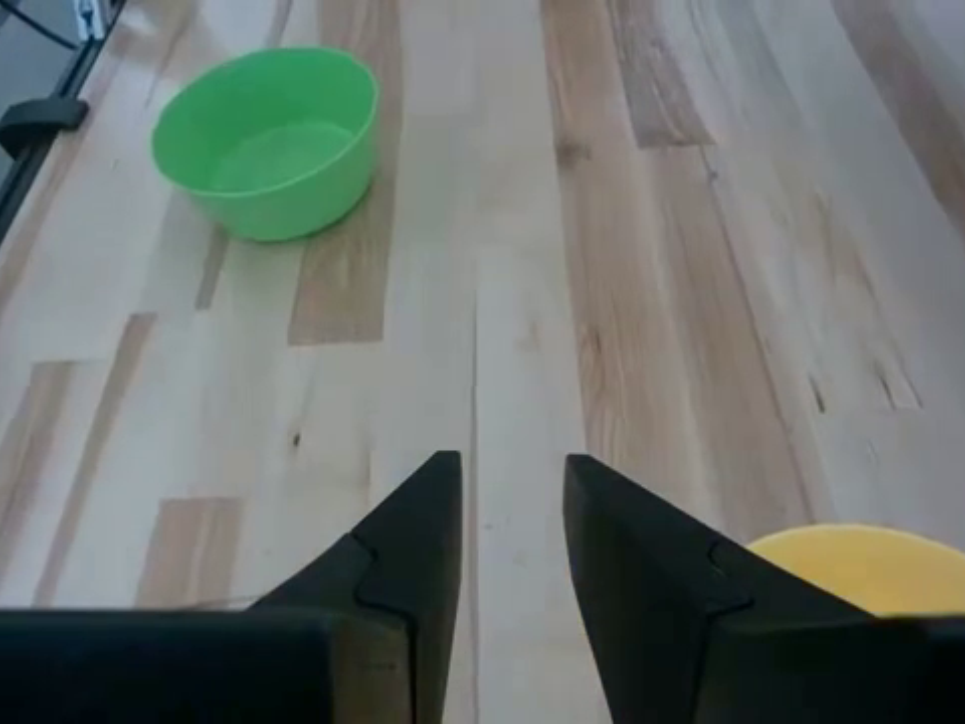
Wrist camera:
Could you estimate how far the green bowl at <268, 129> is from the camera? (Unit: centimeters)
approximately 39 centimeters

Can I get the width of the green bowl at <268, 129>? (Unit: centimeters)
approximately 12 centimeters

